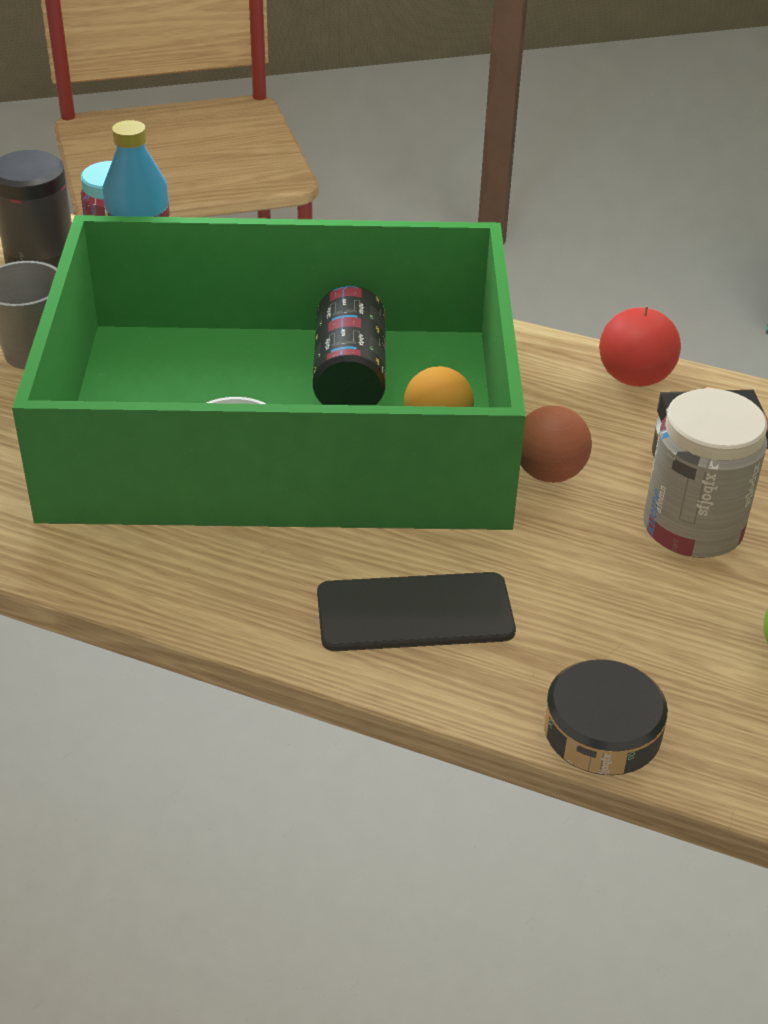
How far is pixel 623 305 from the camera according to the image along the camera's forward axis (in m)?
3.118

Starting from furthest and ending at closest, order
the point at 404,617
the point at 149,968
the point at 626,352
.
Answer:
the point at 149,968, the point at 626,352, the point at 404,617

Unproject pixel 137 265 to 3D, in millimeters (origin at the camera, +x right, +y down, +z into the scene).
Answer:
(-235, -235, 1343)

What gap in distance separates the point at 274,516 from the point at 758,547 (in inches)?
15.86

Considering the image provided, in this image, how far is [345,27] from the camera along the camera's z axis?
3.951 metres

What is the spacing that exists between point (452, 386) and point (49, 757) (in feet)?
3.844

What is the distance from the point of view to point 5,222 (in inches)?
55.94

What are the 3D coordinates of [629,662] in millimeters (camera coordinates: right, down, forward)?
(186, 114, 1068)

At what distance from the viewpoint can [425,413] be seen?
1099 mm

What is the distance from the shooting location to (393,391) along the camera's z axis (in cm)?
131.7

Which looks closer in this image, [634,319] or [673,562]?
[673,562]

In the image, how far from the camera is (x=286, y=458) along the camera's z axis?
1.127m

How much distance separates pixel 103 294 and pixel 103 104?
2657mm

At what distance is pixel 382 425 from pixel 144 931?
107.9 centimetres

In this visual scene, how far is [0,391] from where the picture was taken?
1.309 m

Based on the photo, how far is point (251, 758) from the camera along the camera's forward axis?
2.140 metres

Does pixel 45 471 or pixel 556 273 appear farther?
pixel 556 273
